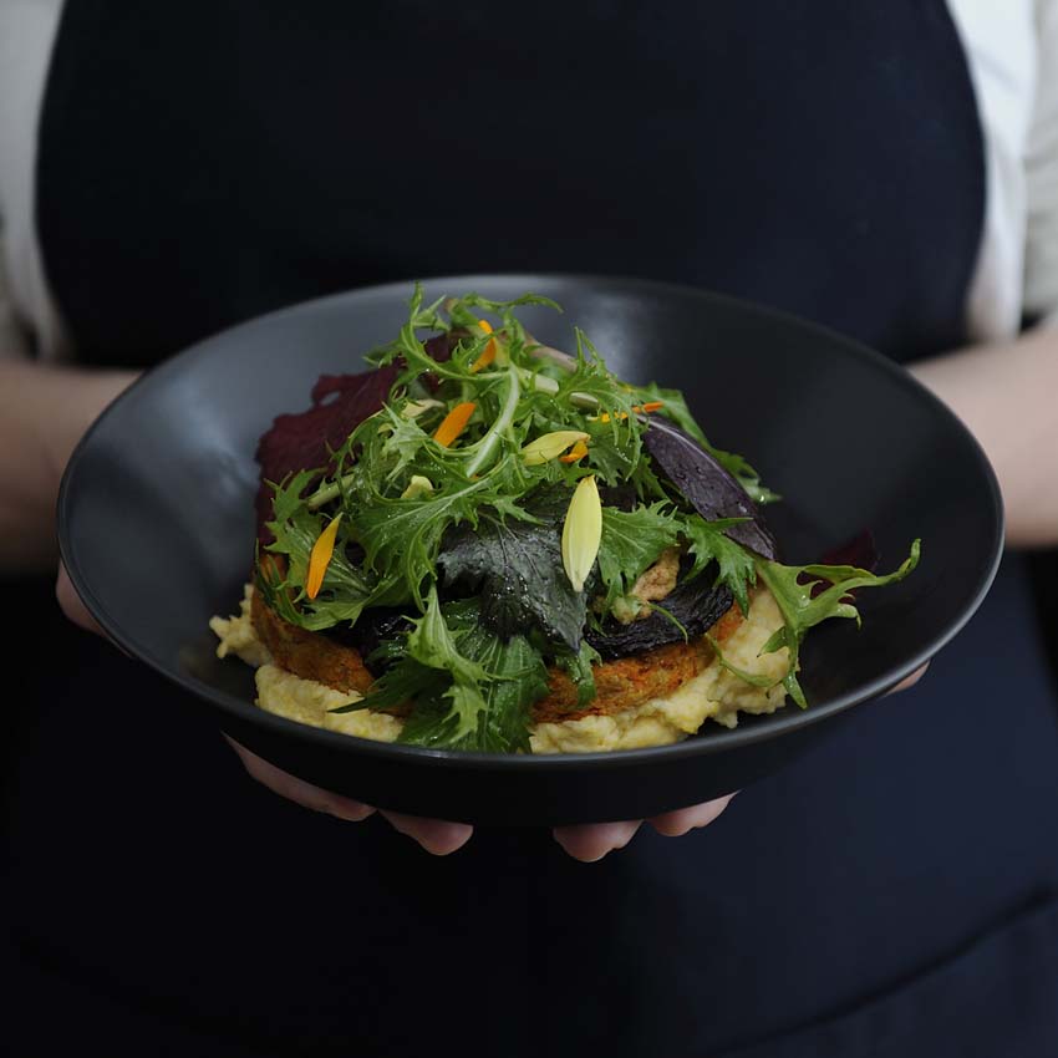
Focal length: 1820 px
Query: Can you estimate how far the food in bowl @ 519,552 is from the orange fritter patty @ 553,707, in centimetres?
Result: 3.7 cm
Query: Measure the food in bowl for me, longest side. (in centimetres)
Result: 15.3 cm
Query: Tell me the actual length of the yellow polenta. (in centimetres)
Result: 13.4 cm
